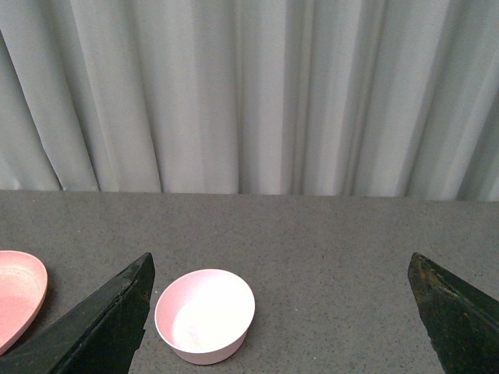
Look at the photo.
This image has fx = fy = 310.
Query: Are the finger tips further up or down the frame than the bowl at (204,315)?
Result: up
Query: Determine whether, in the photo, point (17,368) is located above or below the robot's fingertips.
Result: below
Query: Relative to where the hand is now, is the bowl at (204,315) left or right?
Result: left
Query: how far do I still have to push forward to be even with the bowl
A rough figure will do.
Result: 20 cm
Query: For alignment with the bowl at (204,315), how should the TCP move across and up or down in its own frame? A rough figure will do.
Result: left by 7 cm / down by 29 cm
